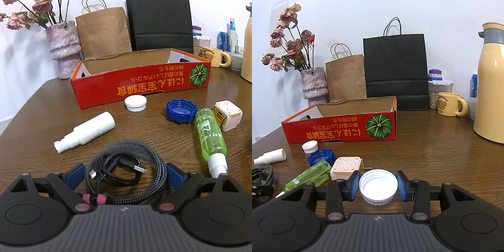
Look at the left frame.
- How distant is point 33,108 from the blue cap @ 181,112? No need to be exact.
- 383mm
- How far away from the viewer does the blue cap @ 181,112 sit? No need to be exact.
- 222mm
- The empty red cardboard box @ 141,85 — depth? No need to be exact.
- 291mm
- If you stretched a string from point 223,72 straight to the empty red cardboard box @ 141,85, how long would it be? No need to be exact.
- 387mm
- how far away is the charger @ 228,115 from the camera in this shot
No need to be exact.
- 175mm
